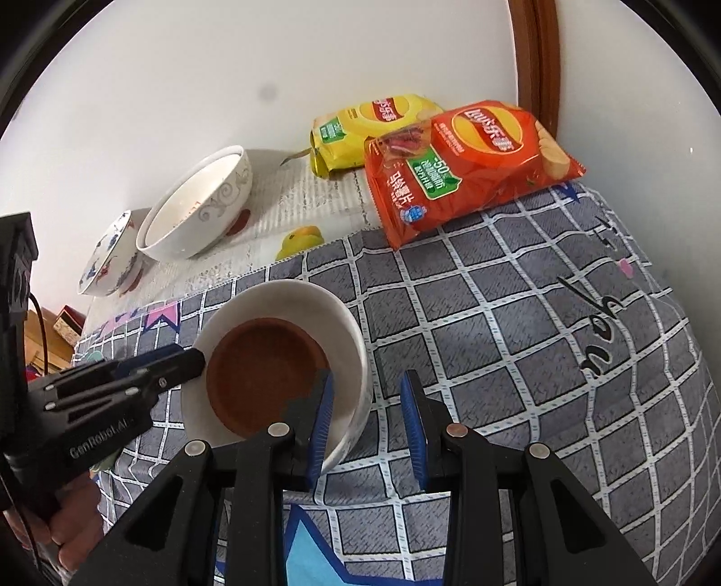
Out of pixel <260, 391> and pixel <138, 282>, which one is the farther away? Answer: pixel <138, 282>
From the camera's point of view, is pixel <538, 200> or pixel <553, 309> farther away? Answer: pixel <538, 200>
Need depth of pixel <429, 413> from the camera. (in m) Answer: roughly 0.087m
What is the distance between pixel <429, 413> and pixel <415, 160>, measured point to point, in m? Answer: roughly 0.189m
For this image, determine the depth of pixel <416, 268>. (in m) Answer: roughly 0.210m
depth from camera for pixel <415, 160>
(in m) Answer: roughly 0.197m
